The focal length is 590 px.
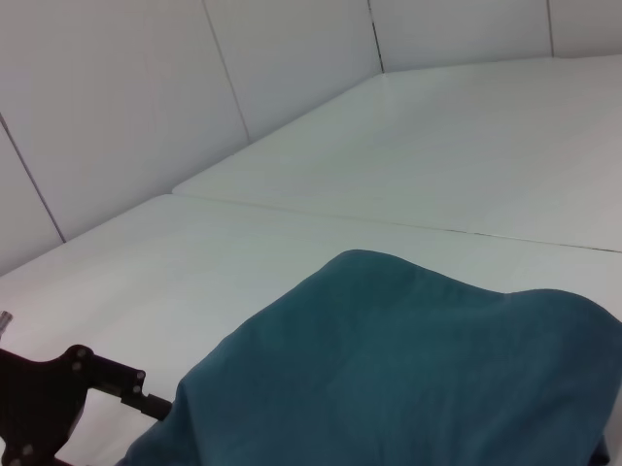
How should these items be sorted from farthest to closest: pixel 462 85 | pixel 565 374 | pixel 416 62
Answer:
pixel 416 62 → pixel 462 85 → pixel 565 374

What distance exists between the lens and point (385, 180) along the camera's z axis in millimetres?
757

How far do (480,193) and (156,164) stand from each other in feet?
1.87

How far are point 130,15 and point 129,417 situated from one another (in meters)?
0.68

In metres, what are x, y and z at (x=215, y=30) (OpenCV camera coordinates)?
(-0.175, -0.355, 1.028)

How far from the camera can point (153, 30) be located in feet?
3.12

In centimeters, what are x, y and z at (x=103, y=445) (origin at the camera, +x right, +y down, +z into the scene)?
(-16.0, 15.8, 44.7)

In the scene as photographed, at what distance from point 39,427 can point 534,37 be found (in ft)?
3.23

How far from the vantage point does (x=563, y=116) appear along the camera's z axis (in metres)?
0.78

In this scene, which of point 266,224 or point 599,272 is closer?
point 599,272

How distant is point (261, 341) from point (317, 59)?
87.7cm

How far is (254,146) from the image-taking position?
1084 millimetres

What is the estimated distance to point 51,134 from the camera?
0.87m

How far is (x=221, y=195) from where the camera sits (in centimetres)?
88.7

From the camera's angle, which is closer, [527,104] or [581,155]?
[581,155]

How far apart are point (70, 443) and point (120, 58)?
64.4cm

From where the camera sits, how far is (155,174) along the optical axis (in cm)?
99.1

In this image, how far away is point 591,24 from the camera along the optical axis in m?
0.96

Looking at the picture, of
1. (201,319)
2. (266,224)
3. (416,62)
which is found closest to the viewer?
(201,319)

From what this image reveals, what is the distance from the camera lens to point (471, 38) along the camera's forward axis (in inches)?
44.04

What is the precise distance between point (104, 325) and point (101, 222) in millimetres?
363

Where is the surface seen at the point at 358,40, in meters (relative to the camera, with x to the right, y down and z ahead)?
(0.088, -0.414, 1.255)
